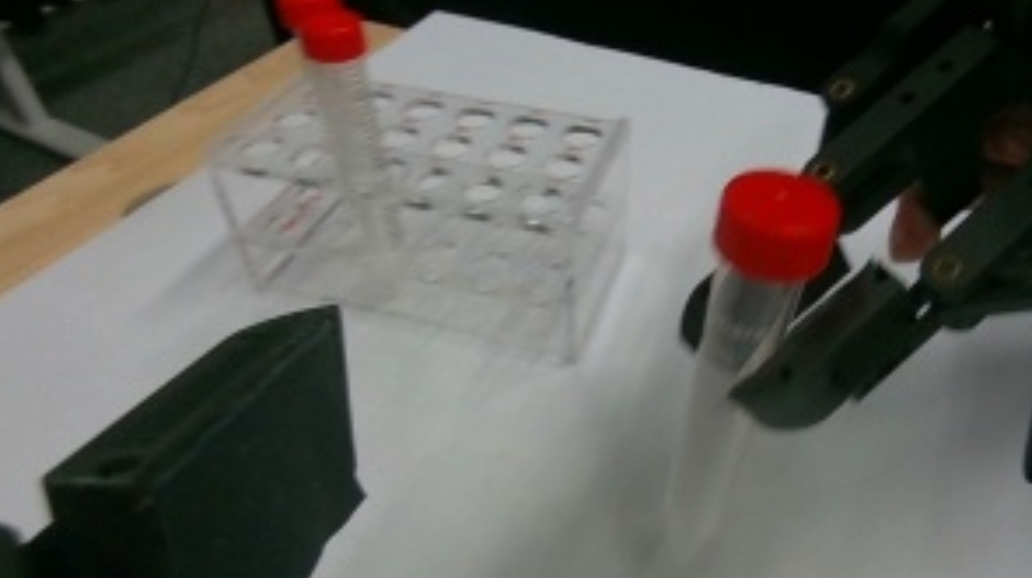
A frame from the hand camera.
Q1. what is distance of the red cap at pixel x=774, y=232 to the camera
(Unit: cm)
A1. 12.8 centimeters

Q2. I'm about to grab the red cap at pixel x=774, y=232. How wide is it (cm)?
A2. 2.1 centimeters

